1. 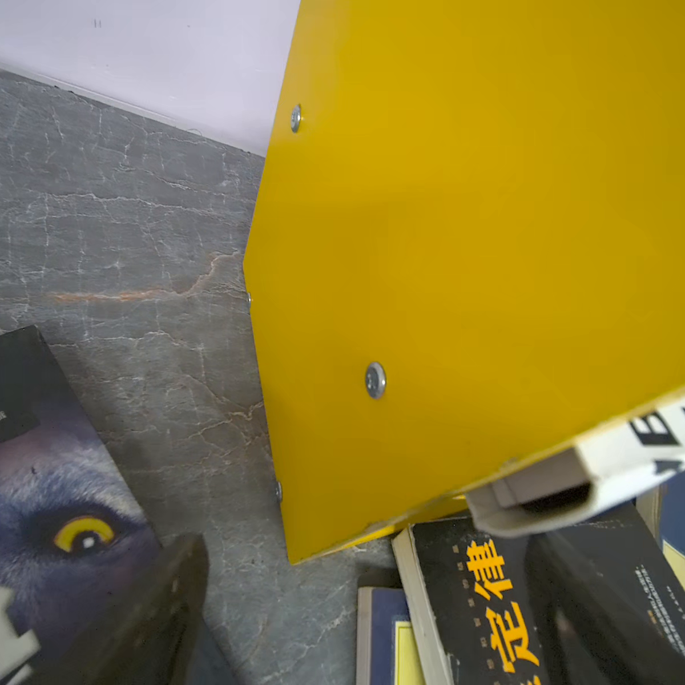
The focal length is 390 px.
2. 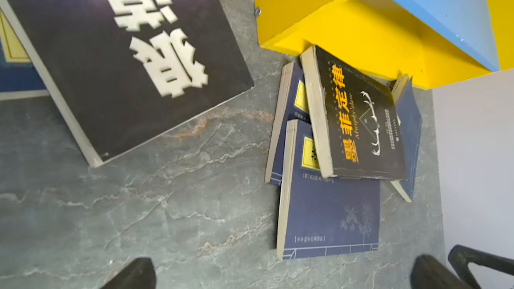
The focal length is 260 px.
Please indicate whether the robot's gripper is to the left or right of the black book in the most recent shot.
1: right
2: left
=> 2: left
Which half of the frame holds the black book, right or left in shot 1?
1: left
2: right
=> 2: right
